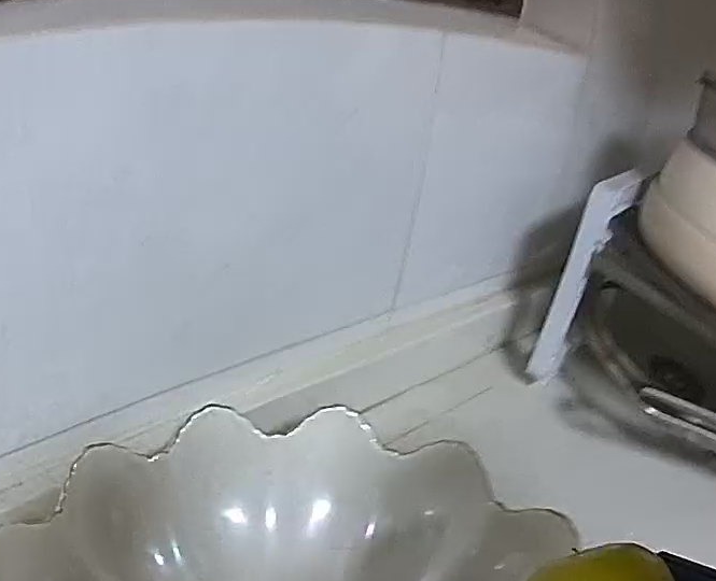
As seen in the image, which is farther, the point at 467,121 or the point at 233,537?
the point at 467,121

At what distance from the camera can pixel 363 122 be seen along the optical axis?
1.106 ft

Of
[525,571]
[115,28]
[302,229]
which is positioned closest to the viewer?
[115,28]

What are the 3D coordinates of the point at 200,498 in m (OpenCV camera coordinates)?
(-0.072, 0.096, 0.289)

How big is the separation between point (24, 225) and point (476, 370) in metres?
0.368

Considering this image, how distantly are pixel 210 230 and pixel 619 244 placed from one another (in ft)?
0.978

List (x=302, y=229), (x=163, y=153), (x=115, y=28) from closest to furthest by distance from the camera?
(x=115, y=28)
(x=163, y=153)
(x=302, y=229)

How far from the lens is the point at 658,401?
0.412 metres

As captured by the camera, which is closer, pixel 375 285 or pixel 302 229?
pixel 302 229

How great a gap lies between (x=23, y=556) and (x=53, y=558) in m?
0.015

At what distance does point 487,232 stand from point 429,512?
234 millimetres

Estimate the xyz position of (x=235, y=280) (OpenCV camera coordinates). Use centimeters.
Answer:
(-6.0, -0.5, 32.4)

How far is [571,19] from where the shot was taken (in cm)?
47.8

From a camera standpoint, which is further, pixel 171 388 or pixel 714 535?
pixel 714 535

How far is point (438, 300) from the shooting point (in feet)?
1.543

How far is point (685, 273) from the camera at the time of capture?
41.7cm

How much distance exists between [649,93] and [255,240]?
45.3cm

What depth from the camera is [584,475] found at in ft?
1.434

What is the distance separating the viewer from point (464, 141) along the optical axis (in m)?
0.407

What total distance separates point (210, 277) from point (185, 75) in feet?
0.333

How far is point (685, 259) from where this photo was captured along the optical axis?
414 millimetres

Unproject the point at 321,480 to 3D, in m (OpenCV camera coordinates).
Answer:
(-0.017, 0.091, 0.312)

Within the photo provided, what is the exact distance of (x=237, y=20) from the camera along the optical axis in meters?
0.258
